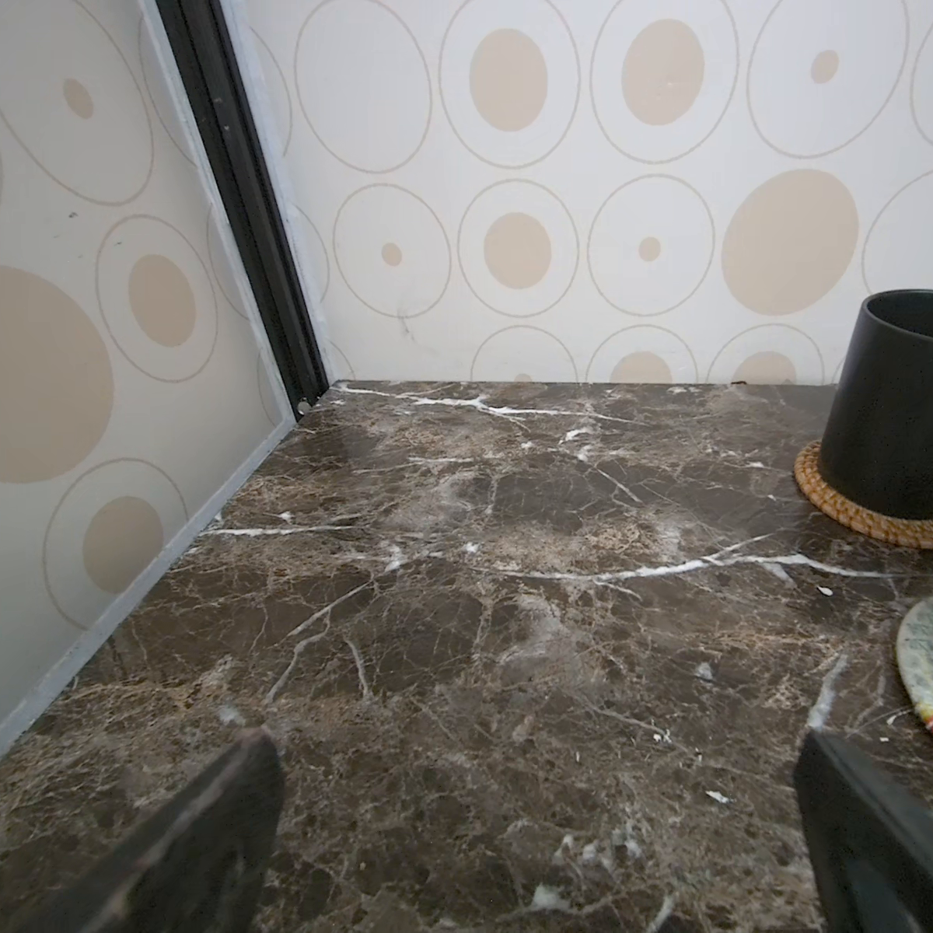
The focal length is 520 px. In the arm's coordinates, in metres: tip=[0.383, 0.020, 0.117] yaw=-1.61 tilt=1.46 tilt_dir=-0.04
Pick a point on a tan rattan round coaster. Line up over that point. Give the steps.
Tan rattan round coaster: at (885, 522)
Spot straight below the gripper: below the picture
Gap right in the picture ≈ 0.194 m
Gap up in the picture ≈ 0.179 m
Picture right, in the arm's axes = (cos(yaw), sin(yaw)) = (cos(-1.61), sin(-1.61)) = (-0.039, -0.999)
Picture up, in the arm's axes = (-sin(yaw), cos(yaw)) = (0.999, -0.039)
Move = gap right · picture right + gap up · picture up = 0.194 · (-0.039, -0.999) + 0.179 · (0.999, -0.039) = (0.171, -0.201) m
New position = tip + move = (0.383, 0.020) + (0.171, -0.201) = (0.554, -0.181) m
Length of the move = √(0.171² + (-0.201)²) = 0.264 m
Lined up already (within 0.02 m)? 0.264 ≥ 0.02, so no
